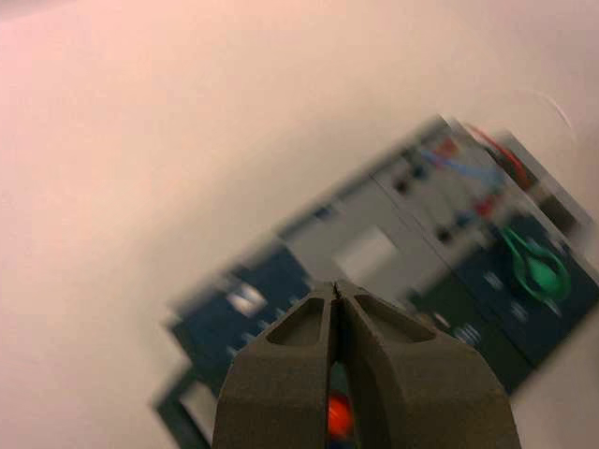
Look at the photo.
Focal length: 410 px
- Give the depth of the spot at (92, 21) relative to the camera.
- Roughly 46.1 cm.
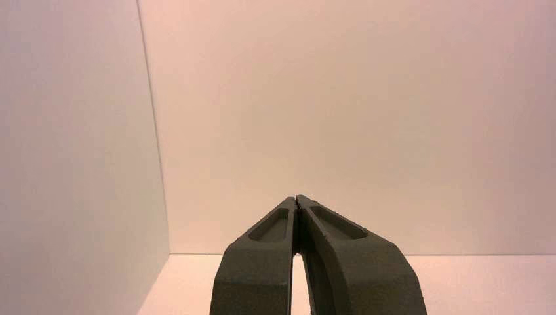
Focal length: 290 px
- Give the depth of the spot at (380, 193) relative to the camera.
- Roughly 57.5 cm.
